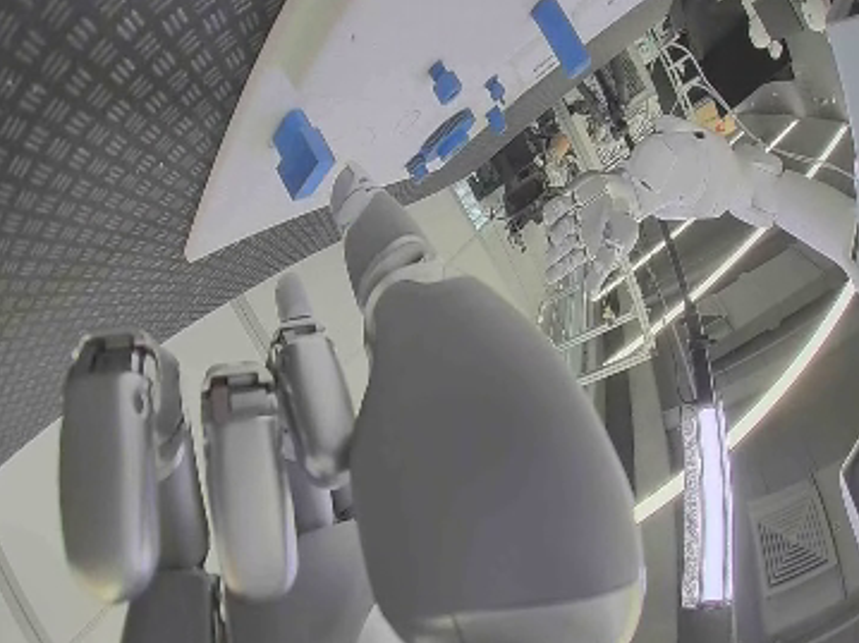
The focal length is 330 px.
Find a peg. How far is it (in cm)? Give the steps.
Pixel: (305, 149)
Opposite edges: (280, 123), (317, 184)
Span in pixels = √((317 - 280)² + (184 - 123)²) = 71 px
Actual span ≈ 2.7 cm
Distance = focal length · actual span / span in pixels = 330 · 2.7 / 71 = 12.5 cm
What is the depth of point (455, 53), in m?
0.143
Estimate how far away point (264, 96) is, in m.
0.104
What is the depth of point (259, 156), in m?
0.137
